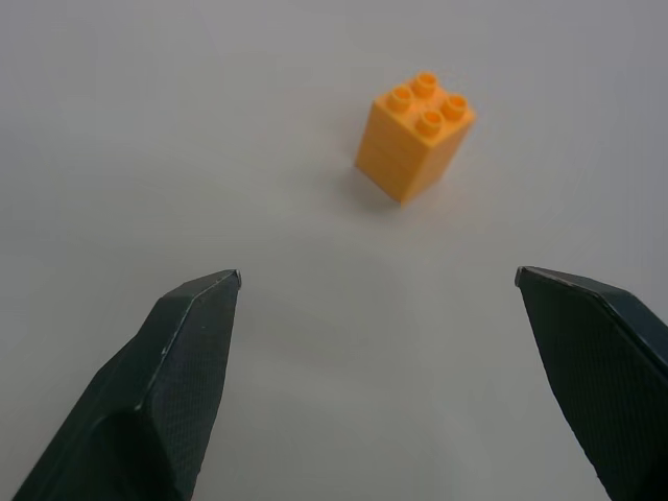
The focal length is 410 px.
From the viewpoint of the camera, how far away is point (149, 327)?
0.066 m

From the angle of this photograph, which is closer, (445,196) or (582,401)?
(582,401)

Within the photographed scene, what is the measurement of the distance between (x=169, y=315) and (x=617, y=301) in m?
0.076

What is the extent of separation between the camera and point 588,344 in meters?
0.073

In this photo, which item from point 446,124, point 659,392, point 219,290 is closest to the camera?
point 659,392

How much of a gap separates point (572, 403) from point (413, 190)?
10.1 cm

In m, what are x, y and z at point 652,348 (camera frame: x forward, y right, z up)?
(0.061, 0.048, -0.014)

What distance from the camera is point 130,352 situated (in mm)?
62

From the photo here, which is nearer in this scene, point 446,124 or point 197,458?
point 197,458

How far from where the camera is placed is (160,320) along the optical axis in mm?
67

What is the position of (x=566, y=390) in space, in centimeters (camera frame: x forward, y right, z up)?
(7.7, 4.4, -2.6)

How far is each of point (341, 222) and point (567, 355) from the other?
0.303 ft

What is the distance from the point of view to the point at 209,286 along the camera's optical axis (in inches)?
3.16

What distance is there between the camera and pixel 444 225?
160mm

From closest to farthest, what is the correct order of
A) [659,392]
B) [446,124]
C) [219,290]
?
[659,392], [219,290], [446,124]

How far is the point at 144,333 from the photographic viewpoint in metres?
0.065

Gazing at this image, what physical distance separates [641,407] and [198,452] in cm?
7.0

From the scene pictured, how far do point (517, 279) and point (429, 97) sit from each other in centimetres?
8.7

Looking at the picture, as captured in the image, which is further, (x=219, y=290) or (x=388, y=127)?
(x=388, y=127)

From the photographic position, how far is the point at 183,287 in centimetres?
8.3

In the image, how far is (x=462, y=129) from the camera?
152mm

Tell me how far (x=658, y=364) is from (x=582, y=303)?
0.69 inches

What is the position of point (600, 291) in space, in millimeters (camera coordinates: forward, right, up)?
(73, 48, -7)
